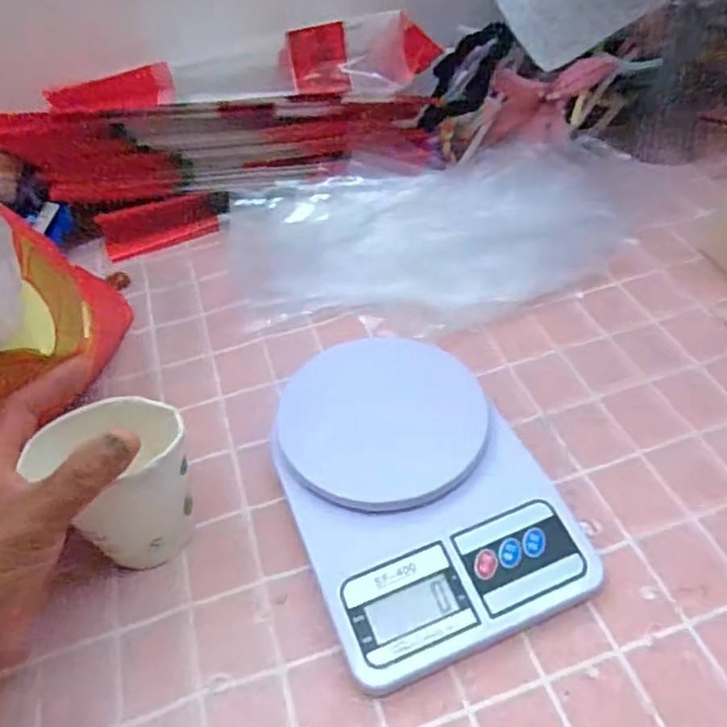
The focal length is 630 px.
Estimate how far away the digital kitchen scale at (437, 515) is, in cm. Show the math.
Opposite edges: (345, 342), (489, 644)
Real size ~ 19.6 cm
Apparent size = sqrt((489 - 345)**2 + (644 - 342)**2) = 335 px
Distance from the camera = focal length * real size / apparent size = 630 * 19.6 / 335 = 36.9 cm
